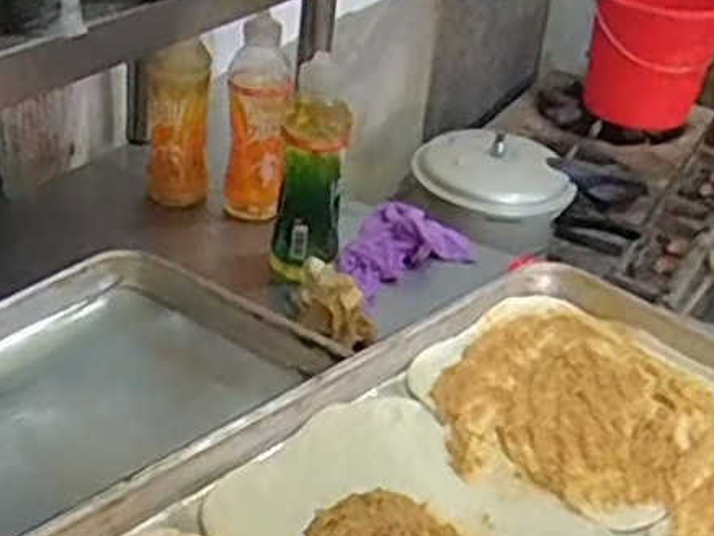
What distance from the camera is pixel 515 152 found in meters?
1.823

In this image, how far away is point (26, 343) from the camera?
709 mm

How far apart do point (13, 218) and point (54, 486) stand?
55.8 cm

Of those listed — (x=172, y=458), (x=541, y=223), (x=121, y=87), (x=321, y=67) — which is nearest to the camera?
(x=172, y=458)

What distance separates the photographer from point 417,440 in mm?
636

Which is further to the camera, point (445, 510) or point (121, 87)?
point (121, 87)

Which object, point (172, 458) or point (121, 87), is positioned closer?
point (172, 458)

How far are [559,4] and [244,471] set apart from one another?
2465 millimetres

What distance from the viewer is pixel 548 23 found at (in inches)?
110.88

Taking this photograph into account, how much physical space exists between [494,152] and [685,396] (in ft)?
3.671

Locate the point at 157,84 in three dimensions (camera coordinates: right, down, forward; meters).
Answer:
(-0.214, -0.197, 1.060)

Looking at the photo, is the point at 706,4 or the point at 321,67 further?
the point at 706,4

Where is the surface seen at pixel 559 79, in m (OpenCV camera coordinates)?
(0.549, -0.513, 2.763)

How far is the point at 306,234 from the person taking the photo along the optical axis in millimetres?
994

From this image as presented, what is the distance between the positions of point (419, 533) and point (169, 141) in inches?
25.81

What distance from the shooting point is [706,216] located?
2.489 m

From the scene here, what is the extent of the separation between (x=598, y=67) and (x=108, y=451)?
2.056 meters

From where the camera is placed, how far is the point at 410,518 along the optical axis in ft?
1.834

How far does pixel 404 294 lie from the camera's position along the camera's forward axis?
105.6cm

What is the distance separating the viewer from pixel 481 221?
5.766ft

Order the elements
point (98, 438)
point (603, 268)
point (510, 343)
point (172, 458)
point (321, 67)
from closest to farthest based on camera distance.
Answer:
point (172, 458), point (98, 438), point (510, 343), point (321, 67), point (603, 268)

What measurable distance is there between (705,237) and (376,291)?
1.626m

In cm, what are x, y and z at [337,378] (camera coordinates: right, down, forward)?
(-1.3, 7.2, 64.7)
